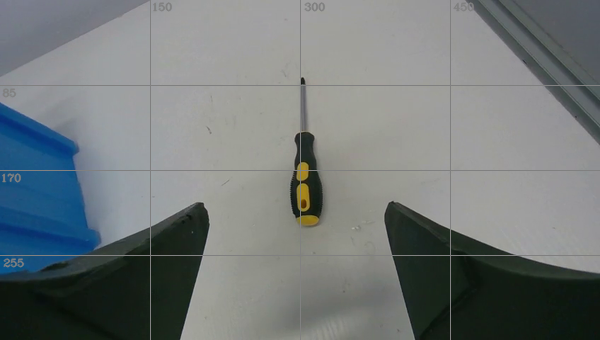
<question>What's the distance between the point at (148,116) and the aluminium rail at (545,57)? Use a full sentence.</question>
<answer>The real-world distance between the point at (148,116) and the aluminium rail at (545,57) is approximately 40.5 cm.</answer>
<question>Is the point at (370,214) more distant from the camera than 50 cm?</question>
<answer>No</answer>
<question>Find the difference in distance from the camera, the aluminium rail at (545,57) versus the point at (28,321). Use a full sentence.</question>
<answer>In this image, the aluminium rail at (545,57) is behind the point at (28,321) by roughly 20.4 cm.</answer>
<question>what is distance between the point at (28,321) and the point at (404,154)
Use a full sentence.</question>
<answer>The estimated distance from the point at (404,154) to the point at (28,321) is 24.6 cm.</answer>
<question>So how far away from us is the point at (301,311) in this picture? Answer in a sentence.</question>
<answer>The distance between the camera and the point at (301,311) comes out to 22.8 cm.</answer>
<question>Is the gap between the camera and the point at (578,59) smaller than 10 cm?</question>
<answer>No</answer>
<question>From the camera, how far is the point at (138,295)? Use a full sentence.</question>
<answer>From where the picture was taken, the point at (138,295) is about 8.5 cm away.</answer>
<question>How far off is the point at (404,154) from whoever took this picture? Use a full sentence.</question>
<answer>In camera coordinates, the point at (404,154) has a depth of 25.5 cm.</answer>
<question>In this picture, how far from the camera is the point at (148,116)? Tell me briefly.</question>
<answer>The point at (148,116) is at a depth of 36.2 cm.</answer>
